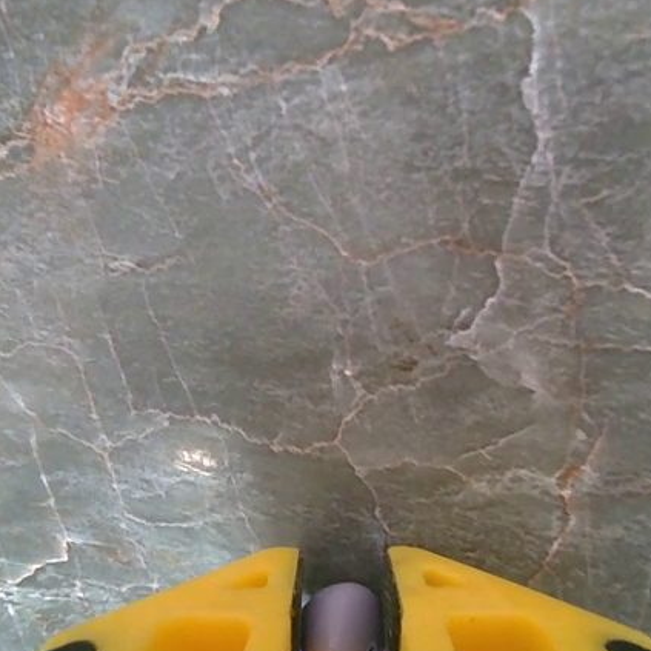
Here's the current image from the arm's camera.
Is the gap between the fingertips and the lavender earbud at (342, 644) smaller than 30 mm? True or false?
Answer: true
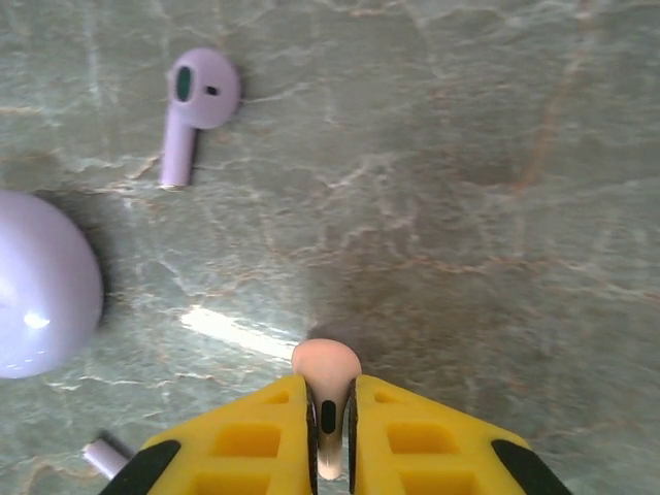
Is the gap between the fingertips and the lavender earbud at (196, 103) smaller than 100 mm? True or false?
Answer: true
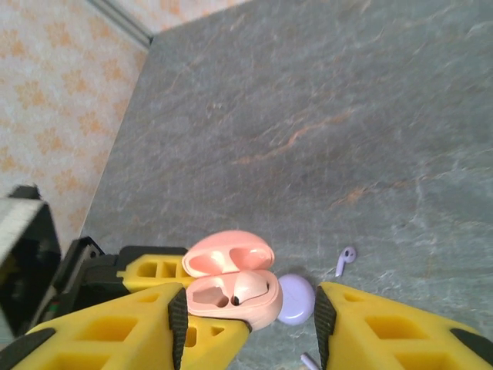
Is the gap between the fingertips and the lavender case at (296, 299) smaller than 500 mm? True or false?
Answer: true
